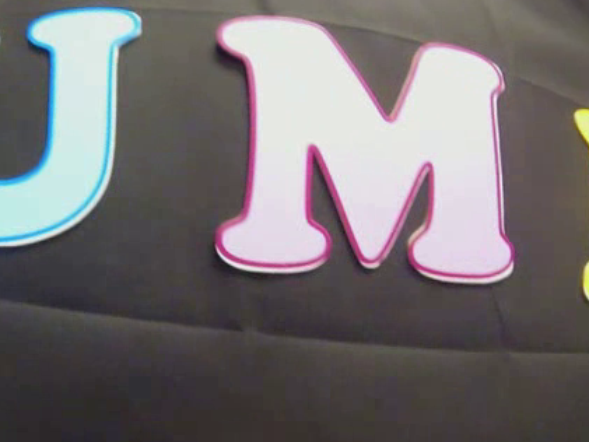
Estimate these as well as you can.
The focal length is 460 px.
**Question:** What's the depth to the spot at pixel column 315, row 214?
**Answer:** 48.8 cm

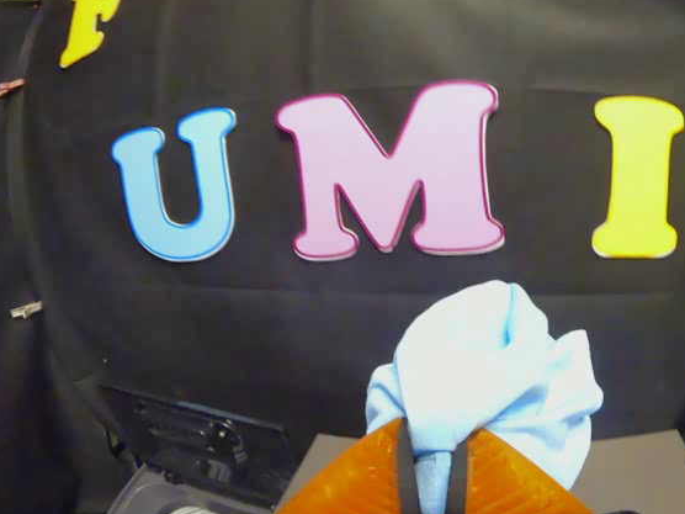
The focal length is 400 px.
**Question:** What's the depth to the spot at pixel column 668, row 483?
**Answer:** 21.1 cm

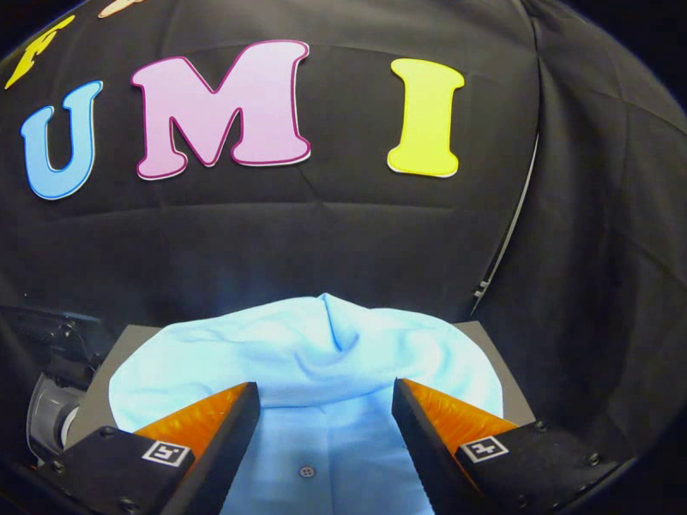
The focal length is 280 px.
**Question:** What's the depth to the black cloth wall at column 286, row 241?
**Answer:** 58.7 cm

